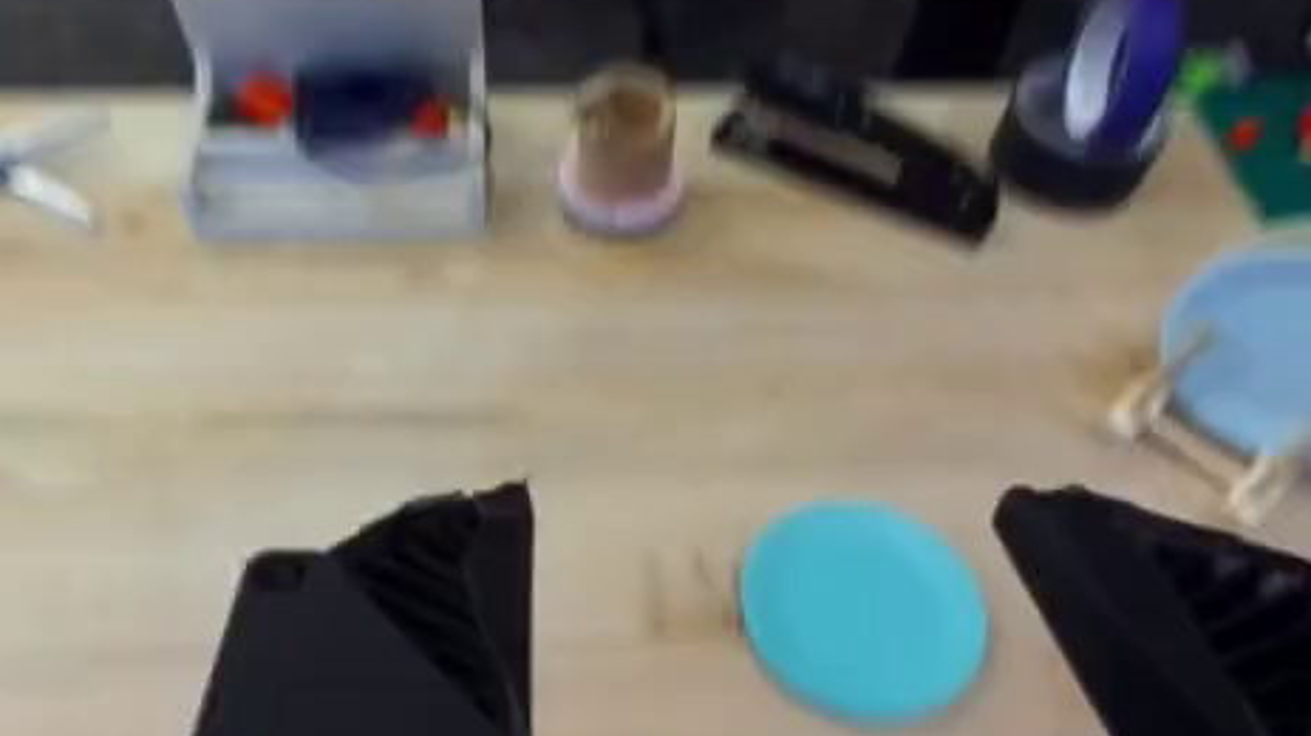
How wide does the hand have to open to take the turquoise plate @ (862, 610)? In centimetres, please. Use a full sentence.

Measured across, the turquoise plate @ (862, 610) comes to 11.6 cm.

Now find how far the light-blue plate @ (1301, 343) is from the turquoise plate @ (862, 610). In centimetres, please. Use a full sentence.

The turquoise plate @ (862, 610) and the light-blue plate @ (1301, 343) are 24.3 cm apart.

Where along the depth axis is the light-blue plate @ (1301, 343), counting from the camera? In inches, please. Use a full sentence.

The camera sees the light-blue plate @ (1301, 343) at a depth of 19.3 in.

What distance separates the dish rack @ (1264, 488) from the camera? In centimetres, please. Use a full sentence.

Along the camera's viewing axis, the dish rack @ (1264, 488) is 51.9 cm out.

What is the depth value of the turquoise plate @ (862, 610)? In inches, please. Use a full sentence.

Measured from the camera, the turquoise plate @ (862, 610) is 19.5 in away.

